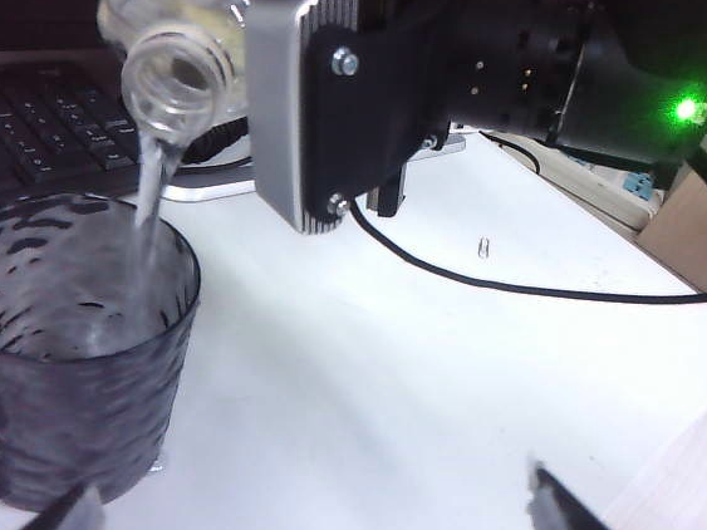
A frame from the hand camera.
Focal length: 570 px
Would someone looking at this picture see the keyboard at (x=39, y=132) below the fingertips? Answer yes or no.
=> no
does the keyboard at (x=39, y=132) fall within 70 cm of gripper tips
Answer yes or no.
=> yes
